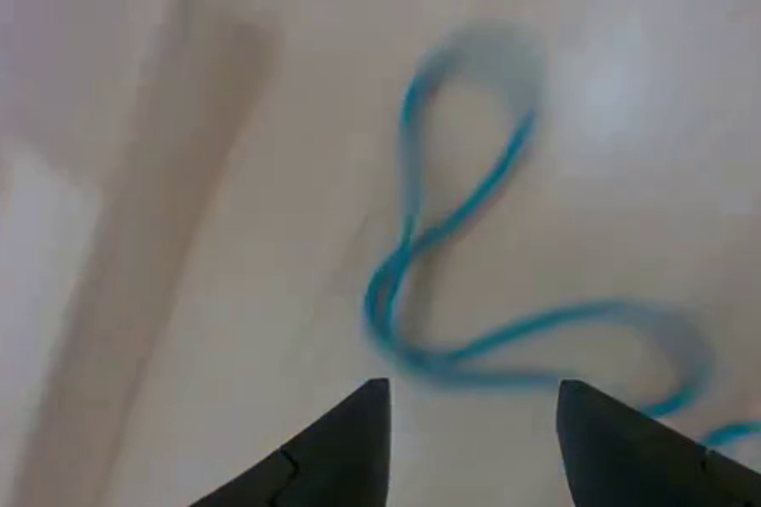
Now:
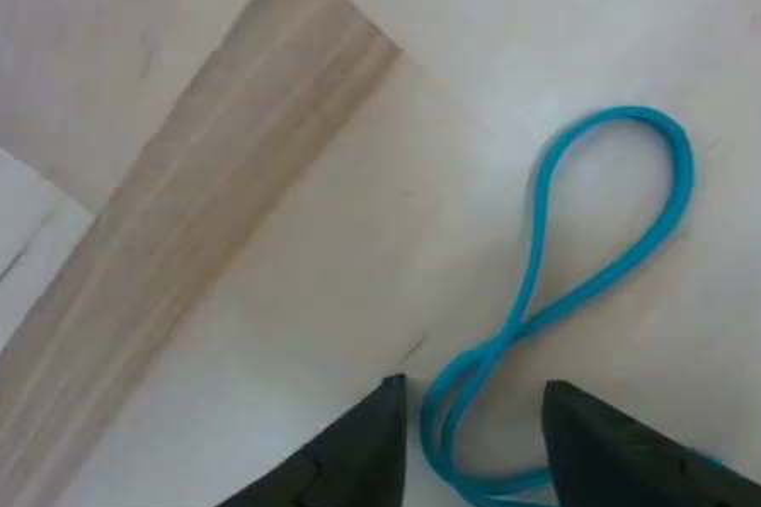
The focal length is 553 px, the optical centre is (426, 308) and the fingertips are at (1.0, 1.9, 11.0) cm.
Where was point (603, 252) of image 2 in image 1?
[468, 174]
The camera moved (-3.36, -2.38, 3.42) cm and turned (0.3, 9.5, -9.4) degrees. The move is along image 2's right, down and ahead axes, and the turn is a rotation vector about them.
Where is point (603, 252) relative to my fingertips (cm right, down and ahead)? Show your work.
Match in image 1: (468, 174)
Lens distortion: small
Corrected for the turn = (468, 174) rotated by (-0.3, -9.5, 9.4) degrees = (398, 178)
Parallax in x = 398 - 603 = -205 px
Pixels from centre = 398 - 426 = -28 px
Depth = (focal length · move right - pixels from centre · move ahead) / parallax = (553 · (-3.36) - (-28) · 3.42) / (-205) = (-1858.08 - (-95.76)) / (-205) = -1762.32 / (-205) = 8.6 cm
Right of the camera = (x - centre x) · depth / focal length = (603 - 426) · 8.6 / 553 = 2.8 cm
Down from the camera = (y - centre y) · depth / focal length = (252 - 308) · 8.6 / 553 = -0.9 cm
From the fingertips = (right, down, depth) - fingertips = (2.8, -0.9, 8.6) - (1.0, 1.9, 11.0) = (1.8, -2.8, -2.4) cm
If I closed now, would that point be between the fingertips? no
